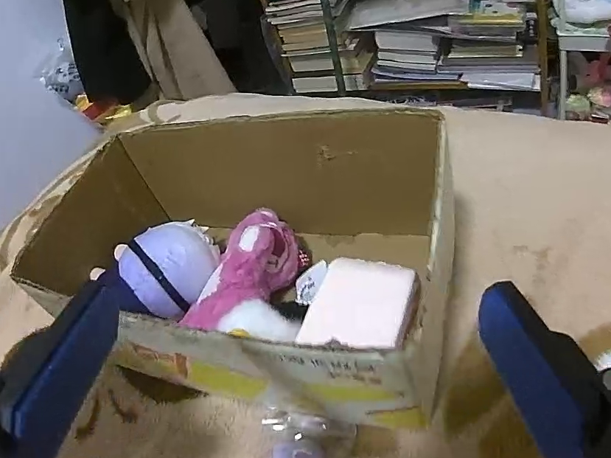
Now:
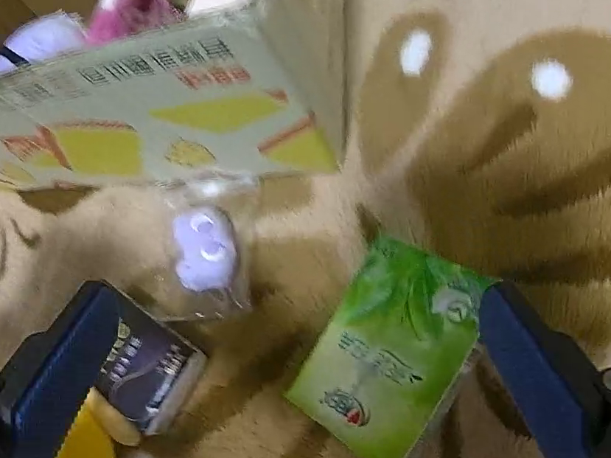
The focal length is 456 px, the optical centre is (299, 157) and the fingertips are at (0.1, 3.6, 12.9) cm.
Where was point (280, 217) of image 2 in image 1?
out of view
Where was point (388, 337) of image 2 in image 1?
out of view
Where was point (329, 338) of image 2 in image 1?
out of view
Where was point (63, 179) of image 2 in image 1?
[173, 378]
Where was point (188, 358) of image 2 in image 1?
out of view
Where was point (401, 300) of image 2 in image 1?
out of view
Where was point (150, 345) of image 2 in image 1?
out of view
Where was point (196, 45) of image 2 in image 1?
[350, 363]
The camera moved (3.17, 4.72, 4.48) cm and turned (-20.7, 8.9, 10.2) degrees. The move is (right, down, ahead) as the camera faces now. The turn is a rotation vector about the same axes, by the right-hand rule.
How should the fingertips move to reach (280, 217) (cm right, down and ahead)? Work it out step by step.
In image 1: out of view, so can't triangulate
Depth ≈ 21.0 cm
Right of the camera = (x − centre x) × depth ÷ focal length = (280 − 299) × 21.0 ÷ 456 = -0.9 cm
Down from the camera = (y − centre y) × depth ÷ focal length = (217 − 157) × 21.0 ÷ 456 = 2.8 cm
Offset = (right, down, depth) − fingertips = (-0.9, 2.8, 21.0) − (0.1, 3.6, 12.9) = (-1.0, -0.8, 8.1) cm
If I closed now, would that point be between the fingertips? no
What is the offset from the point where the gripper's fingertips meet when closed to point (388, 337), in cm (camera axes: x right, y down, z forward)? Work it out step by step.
In image 1: out of view, so can't triangulate
Depth ≈ 14.2 cm
Right of the camera ≈ 3.0 cm
Down from the camera ≈ 6.0 cm
Offset = (right, down, depth) − fingertips = (3.0, 6.0, 14.2) − (0.1, 3.6, 12.9) = (2.9, 2.4, 1.3) cm
If I closed now, would that point be between the fingertips? no
